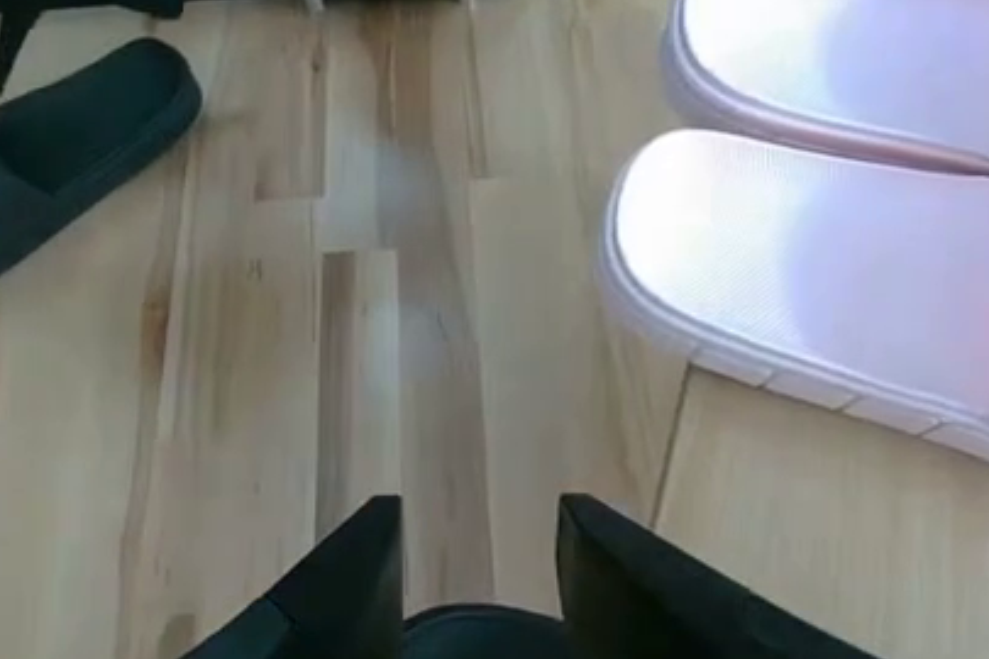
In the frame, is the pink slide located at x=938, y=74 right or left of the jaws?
right
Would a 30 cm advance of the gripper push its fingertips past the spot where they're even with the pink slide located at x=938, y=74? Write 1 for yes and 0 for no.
1
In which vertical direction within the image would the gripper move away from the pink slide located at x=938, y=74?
down
